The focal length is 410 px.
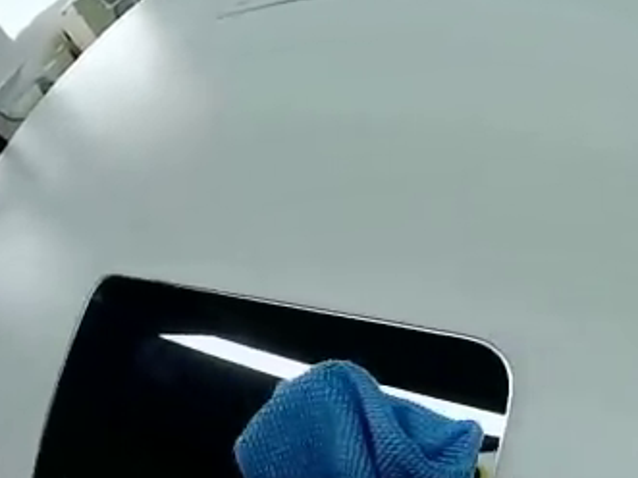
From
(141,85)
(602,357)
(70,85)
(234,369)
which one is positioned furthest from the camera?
(70,85)

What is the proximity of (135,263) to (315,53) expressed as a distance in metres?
0.194

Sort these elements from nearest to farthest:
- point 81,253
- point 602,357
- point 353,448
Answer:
point 353,448 < point 602,357 < point 81,253

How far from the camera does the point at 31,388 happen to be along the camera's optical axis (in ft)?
0.677

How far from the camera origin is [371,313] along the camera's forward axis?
0.505 feet

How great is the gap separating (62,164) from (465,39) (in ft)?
1.238

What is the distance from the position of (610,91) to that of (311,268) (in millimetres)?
205

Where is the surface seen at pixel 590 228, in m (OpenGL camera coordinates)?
(0.114, 0.010, -0.145)

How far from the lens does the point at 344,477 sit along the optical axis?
3.48 inches

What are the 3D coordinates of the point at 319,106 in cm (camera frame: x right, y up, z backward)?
(-0.1, 8.2, -24.1)

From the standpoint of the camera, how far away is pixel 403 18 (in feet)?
0.927

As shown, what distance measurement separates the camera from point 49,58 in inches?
122.76

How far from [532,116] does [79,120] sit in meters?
0.450

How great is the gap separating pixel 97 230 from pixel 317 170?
6.48 inches

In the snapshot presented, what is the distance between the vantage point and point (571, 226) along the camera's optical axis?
148mm

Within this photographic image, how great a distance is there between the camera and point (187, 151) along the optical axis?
265mm

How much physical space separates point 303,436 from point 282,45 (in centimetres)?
30.5

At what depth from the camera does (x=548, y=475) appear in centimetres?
10.1

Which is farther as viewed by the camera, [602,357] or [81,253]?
[81,253]

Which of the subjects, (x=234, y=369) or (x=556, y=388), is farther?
(x=234, y=369)

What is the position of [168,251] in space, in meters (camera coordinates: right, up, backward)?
(-0.083, -0.004, -0.214)

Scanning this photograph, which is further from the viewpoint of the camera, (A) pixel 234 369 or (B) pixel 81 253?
(B) pixel 81 253

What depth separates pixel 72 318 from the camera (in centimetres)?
22.1
